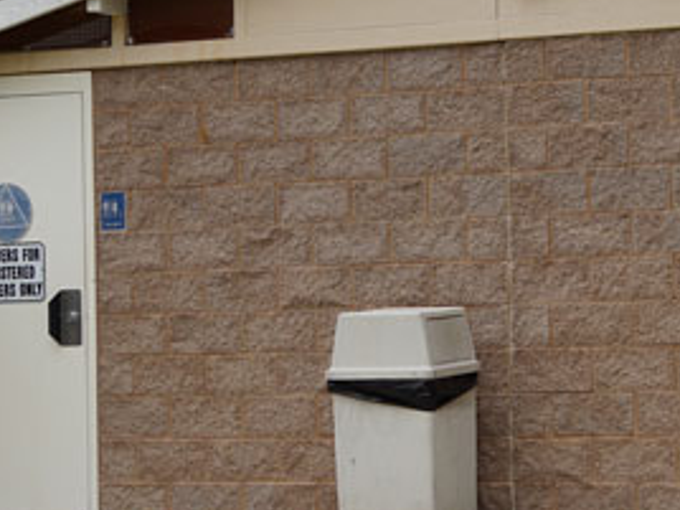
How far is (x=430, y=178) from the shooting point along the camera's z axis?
34.3 ft

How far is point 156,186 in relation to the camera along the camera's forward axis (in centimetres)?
1109

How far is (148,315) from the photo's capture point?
11.1 metres

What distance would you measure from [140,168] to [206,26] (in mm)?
863

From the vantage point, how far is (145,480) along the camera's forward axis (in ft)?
36.4

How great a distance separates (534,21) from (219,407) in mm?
2689

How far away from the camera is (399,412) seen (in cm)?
979

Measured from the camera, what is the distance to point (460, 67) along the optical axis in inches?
409

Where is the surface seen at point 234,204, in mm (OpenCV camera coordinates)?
(-566, -276, 10924)

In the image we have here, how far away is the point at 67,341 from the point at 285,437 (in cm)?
143

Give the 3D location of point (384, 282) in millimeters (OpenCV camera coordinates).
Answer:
(234, 146, 10556)

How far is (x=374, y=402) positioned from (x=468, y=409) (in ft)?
1.83

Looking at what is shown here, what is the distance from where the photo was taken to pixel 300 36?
423 inches

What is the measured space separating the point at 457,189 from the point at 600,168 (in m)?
0.77

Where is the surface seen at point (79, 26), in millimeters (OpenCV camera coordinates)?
(-1450, -1280, 11335)

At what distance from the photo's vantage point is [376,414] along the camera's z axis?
9.84 m

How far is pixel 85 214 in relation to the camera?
1126 cm

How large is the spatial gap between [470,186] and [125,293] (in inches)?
82.4
